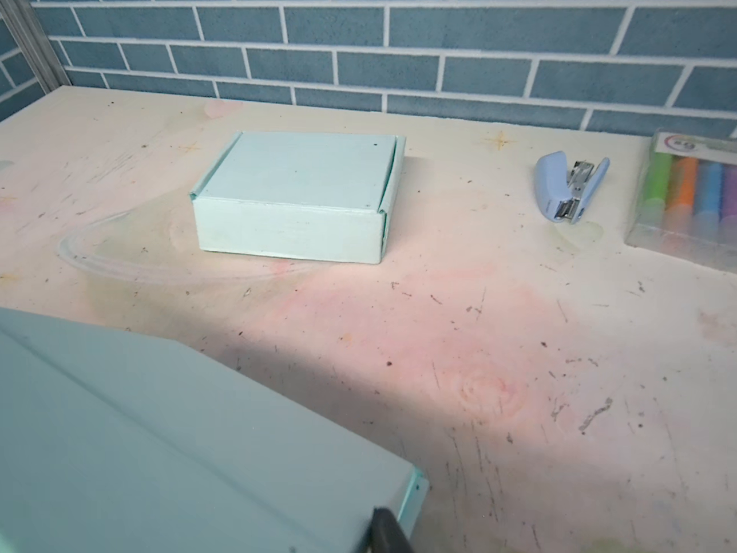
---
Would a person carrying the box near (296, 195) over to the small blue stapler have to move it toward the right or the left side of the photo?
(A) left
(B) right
(B) right
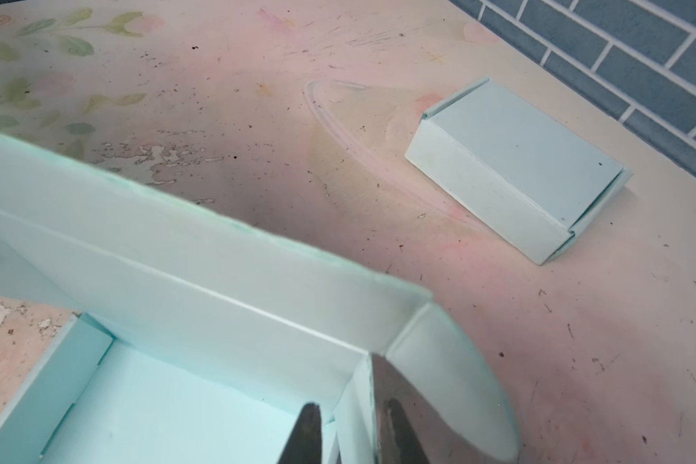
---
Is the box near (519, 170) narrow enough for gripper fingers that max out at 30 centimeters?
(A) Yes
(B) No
(A) Yes
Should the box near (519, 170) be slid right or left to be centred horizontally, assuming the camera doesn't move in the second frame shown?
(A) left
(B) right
(A) left
